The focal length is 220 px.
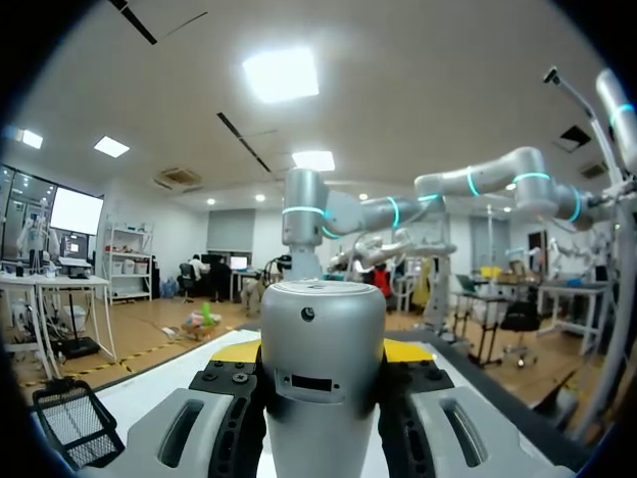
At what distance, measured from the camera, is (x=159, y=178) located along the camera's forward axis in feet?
11.361

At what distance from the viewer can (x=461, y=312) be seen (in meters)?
2.980

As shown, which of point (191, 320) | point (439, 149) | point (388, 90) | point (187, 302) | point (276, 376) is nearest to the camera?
point (276, 376)

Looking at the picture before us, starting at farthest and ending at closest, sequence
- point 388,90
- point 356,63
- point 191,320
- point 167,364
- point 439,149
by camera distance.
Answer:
point 439,149 > point 191,320 > point 388,90 > point 356,63 > point 167,364

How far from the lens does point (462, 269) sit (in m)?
4.472

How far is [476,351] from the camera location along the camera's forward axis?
166.6cm

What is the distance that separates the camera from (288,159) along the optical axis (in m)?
3.273

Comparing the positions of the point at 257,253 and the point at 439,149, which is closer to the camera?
the point at 439,149

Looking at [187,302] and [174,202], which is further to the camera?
[174,202]

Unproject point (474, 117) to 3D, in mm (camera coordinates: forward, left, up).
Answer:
(1716, -1766, 1428)

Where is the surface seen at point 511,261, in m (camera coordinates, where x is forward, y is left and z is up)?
(2.963, -3.786, -0.400)

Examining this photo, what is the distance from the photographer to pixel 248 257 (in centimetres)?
497.7

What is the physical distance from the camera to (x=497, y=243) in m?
3.599

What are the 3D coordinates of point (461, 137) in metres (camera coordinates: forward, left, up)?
(2.143, -1.850, 1.358)

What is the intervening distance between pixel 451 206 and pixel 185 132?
5.291 metres

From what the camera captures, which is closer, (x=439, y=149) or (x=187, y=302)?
(x=439, y=149)

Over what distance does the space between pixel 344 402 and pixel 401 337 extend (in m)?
0.646

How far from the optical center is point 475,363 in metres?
1.436

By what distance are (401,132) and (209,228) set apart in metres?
4.949

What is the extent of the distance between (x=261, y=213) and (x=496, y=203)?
564.4cm

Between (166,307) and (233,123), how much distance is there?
3.374 meters

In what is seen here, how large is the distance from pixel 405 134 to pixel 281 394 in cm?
293.7

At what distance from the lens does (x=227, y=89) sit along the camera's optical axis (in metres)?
1.660
